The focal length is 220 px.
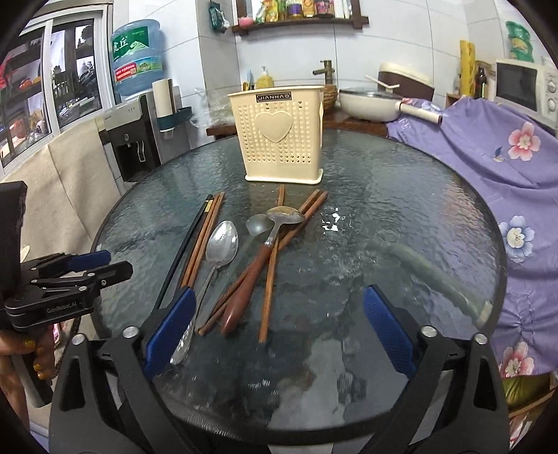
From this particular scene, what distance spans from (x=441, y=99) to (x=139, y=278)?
153.3 cm

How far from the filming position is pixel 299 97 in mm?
259

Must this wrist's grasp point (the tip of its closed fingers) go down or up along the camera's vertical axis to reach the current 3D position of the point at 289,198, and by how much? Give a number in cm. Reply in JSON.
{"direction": "up", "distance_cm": 7.5}

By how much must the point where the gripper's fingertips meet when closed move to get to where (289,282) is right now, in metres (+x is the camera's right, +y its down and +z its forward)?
(0.009, 0.017, 0.069)

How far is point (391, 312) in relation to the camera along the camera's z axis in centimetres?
8.4

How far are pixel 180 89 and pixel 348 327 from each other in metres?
1.165

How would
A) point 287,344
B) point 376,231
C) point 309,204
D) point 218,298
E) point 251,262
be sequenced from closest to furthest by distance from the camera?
point 287,344 → point 218,298 → point 251,262 → point 376,231 → point 309,204

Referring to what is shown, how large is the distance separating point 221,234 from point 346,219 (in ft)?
0.506

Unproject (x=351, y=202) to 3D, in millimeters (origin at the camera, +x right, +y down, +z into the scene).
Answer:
(105, -33, 296)

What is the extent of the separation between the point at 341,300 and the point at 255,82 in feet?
4.180

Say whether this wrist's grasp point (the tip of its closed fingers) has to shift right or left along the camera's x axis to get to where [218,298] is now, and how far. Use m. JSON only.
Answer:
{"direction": "left", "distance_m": 0.055}

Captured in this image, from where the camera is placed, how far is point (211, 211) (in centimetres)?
29.6

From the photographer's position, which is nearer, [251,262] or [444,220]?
[251,262]

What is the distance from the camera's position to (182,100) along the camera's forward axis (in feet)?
2.869

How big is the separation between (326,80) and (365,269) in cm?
112.3

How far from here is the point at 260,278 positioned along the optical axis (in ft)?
0.667

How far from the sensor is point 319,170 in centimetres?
36.8

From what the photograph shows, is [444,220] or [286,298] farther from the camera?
[444,220]

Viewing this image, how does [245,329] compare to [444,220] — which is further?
[444,220]

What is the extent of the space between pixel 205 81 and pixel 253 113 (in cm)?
78.8

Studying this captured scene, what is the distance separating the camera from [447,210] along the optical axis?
0.262m

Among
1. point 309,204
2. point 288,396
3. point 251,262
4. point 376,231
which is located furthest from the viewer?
point 309,204

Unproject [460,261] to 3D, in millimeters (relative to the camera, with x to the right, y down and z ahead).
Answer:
(216, 43, 183)

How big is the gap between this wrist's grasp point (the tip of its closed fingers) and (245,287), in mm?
60

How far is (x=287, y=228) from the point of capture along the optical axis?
25.1cm

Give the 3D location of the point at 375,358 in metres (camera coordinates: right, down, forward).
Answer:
(0.074, 0.101, 0.128)

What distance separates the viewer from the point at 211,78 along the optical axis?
0.840 m
